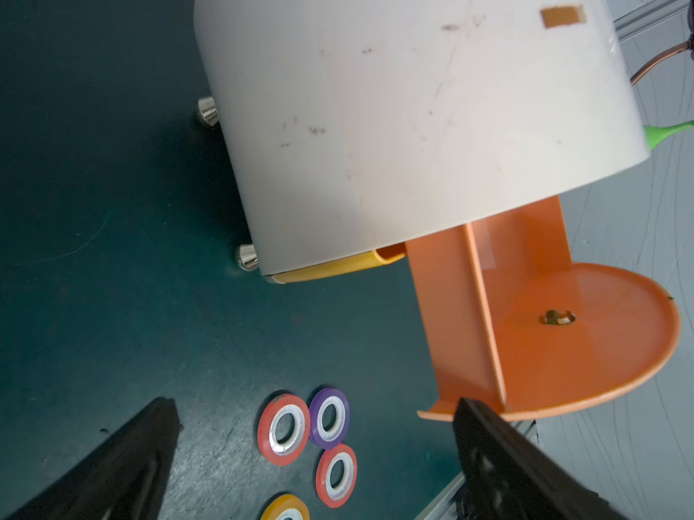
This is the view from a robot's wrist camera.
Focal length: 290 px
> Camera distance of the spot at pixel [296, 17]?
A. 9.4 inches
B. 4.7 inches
B
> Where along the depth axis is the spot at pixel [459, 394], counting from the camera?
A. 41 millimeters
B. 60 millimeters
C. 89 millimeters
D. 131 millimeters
D
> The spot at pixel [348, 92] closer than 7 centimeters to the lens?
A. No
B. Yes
A
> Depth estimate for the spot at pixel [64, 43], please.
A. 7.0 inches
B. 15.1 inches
A
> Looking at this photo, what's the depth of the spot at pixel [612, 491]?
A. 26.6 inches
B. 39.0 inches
A
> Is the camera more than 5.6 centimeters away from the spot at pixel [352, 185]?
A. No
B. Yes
B
